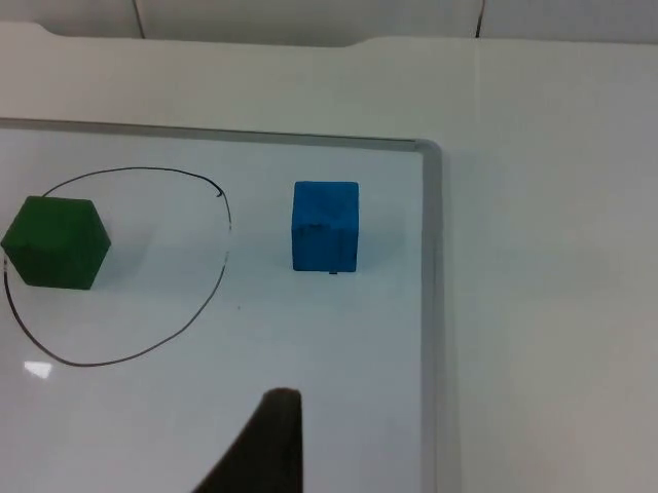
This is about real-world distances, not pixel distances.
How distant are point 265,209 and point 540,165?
0.254m

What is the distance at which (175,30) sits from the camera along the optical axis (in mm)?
774

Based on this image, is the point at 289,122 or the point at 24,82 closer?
the point at 289,122

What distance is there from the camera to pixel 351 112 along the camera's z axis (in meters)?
0.634

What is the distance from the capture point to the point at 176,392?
16.73 inches

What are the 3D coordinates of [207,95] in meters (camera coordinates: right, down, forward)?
(-0.126, -0.177, 0.658)

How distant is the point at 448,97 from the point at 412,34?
0.142 m

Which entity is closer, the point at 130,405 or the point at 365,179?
the point at 130,405

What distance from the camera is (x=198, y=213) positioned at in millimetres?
538

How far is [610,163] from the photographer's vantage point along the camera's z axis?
1.889 ft

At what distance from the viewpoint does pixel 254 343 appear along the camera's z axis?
44.9 cm

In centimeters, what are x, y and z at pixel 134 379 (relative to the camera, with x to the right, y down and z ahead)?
(-13.3, 7.9, 43.2)

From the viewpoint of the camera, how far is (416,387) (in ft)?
1.393

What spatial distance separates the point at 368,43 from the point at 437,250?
0.323 meters

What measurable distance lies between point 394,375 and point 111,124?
384 millimetres

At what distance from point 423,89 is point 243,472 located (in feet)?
2.028

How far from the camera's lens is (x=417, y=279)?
48.6 cm

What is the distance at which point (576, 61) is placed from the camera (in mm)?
688

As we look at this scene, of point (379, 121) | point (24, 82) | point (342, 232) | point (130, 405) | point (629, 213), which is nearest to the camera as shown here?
point (130, 405)

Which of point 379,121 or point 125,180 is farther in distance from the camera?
point 379,121

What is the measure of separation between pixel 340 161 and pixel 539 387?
269 millimetres

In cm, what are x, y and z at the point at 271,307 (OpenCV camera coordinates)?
(-4.2, 3.3, 47.0)

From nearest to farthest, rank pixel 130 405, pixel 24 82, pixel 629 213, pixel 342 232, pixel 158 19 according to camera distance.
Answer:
pixel 130 405 < pixel 342 232 < pixel 629 213 < pixel 24 82 < pixel 158 19
